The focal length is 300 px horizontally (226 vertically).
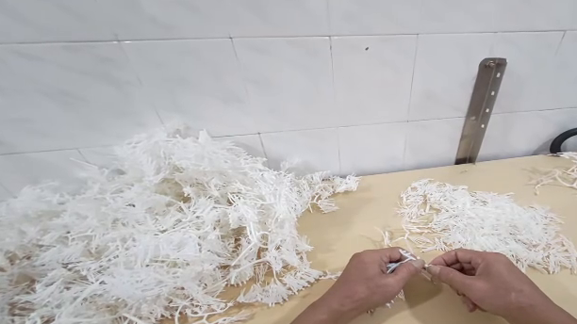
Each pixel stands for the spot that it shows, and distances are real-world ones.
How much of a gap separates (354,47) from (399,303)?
1.695ft

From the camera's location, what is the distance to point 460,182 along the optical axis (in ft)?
1.868

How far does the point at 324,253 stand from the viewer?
1.444 ft

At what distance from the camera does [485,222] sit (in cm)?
40.9

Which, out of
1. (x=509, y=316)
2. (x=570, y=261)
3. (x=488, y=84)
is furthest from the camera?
(x=488, y=84)

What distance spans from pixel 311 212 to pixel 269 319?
239mm

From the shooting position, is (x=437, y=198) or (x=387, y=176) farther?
(x=387, y=176)

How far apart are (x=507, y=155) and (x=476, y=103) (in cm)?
22.1

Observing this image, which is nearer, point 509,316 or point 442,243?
point 509,316

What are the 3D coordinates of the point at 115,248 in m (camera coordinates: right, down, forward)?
(-0.209, 0.146, 0.418)

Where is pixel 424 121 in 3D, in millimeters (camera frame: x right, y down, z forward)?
(286, -114, 597)

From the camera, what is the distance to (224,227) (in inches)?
17.82

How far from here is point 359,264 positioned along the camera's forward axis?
1.055 feet

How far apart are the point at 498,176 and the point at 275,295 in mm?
545

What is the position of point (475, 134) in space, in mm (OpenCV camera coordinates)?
(410, -83, 599)

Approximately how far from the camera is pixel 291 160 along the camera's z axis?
24.72 inches

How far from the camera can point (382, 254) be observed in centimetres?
33.4

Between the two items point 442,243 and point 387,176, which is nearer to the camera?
point 442,243

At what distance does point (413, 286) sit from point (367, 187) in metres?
0.272

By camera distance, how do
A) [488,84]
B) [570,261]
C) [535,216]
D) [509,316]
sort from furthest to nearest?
[488,84], [535,216], [570,261], [509,316]

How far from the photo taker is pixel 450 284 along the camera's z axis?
0.980ft

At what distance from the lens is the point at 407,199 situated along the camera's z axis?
529mm

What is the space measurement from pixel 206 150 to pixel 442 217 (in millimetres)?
413
